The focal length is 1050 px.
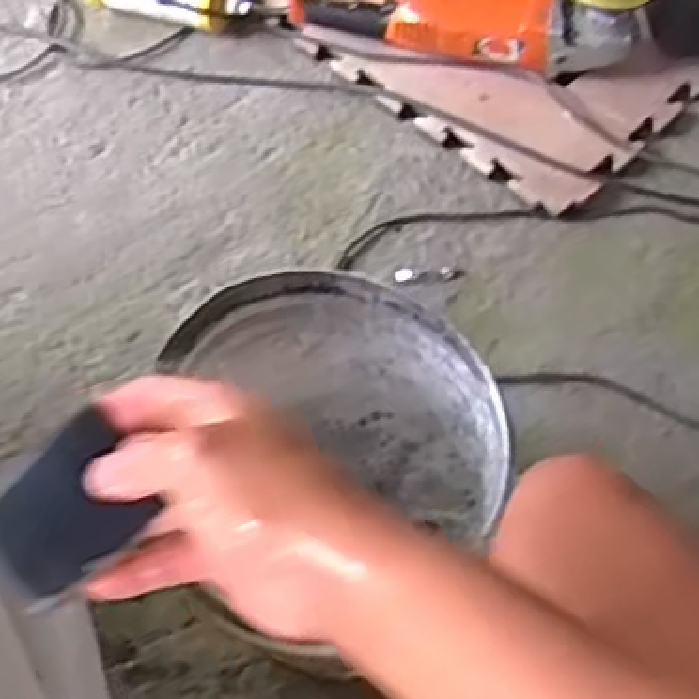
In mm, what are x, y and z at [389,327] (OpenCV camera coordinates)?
(37, -20, 966)

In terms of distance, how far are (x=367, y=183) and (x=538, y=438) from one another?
1.311 feet

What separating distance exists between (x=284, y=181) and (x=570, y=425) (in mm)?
488

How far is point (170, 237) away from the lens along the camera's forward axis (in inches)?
52.48

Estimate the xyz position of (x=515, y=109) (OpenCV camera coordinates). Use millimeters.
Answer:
(215, -309, 1327)

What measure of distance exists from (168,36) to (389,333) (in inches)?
28.87

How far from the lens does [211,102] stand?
1428mm

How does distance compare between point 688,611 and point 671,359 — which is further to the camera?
point 671,359

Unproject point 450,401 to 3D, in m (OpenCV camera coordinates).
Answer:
(0.093, 0.047, 0.974)

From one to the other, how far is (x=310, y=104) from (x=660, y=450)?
661 millimetres

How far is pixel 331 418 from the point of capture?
106.0 centimetres

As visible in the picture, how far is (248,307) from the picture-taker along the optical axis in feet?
3.03

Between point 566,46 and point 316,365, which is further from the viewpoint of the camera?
point 566,46

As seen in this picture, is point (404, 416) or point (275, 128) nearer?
point (404, 416)

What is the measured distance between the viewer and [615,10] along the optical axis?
1.23m

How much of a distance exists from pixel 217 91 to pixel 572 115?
49.0 centimetres

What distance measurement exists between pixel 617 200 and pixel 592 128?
0.415ft

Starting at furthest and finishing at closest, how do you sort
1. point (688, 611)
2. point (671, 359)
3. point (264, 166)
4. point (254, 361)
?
point (264, 166) → point (671, 359) → point (254, 361) → point (688, 611)

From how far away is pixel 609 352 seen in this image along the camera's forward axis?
4.043ft

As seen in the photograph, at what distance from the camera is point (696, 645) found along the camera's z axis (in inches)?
19.70

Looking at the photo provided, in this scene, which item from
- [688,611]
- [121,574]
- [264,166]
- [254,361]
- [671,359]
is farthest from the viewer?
[264,166]

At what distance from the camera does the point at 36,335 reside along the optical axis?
1.28m

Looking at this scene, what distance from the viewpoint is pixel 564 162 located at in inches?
50.86
